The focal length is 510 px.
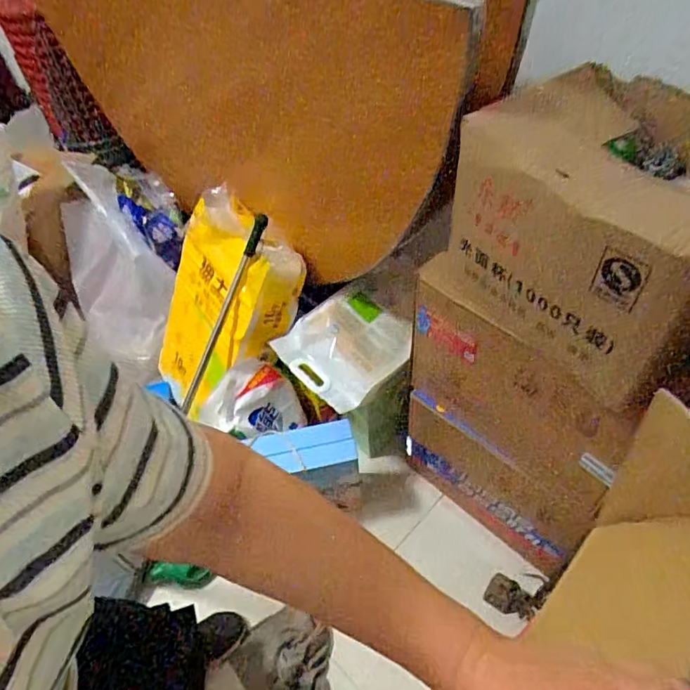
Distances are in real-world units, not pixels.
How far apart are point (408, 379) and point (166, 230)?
2.651 feet

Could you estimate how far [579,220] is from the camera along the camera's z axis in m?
0.663

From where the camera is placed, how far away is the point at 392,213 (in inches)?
36.56

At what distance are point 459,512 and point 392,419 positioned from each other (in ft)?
0.968

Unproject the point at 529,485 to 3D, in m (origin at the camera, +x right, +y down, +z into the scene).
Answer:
(0.362, 0.275, 1.008)

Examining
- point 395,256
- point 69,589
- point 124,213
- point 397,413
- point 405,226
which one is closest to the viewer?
point 69,589

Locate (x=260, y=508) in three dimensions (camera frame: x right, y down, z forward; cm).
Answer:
(-5.8, 11.2, 35.1)

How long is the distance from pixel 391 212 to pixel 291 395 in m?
0.511

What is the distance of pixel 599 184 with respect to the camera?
0.721m

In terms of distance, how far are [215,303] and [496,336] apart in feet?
2.217

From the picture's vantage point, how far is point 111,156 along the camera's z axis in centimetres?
164.8

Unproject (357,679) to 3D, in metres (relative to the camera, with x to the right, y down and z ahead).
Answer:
(0.027, 0.697, 1.069)

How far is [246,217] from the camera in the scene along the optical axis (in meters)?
1.186

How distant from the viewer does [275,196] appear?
100.0 centimetres

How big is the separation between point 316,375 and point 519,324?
50.5 cm

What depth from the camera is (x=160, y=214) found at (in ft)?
4.659

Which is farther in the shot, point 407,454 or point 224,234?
point 407,454

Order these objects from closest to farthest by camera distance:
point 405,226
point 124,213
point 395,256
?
point 405,226 < point 395,256 < point 124,213

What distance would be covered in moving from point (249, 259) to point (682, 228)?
0.778 meters

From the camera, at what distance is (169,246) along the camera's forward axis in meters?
1.433

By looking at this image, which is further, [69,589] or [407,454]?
[407,454]

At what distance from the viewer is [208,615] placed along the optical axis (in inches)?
44.92

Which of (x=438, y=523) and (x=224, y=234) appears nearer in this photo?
(x=224, y=234)
